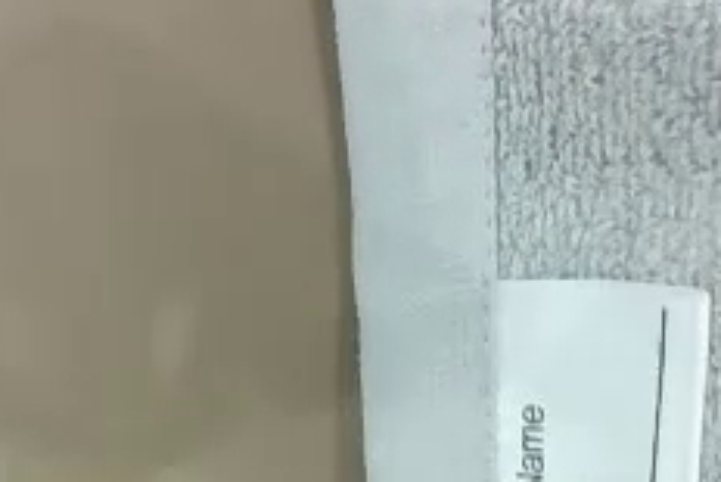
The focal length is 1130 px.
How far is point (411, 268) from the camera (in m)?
0.14
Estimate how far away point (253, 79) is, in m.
0.13
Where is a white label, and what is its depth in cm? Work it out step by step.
Pixel: (601, 359)
Edges: (498, 405), (700, 405)
Size in pixels = 700 − 498 = 202 px
Physical size ≈ 2.6 cm
Distance from the camera = focal length × physical size / size in pixels = 1130 × 2.6 / 202 = 14.5 cm
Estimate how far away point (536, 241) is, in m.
0.13
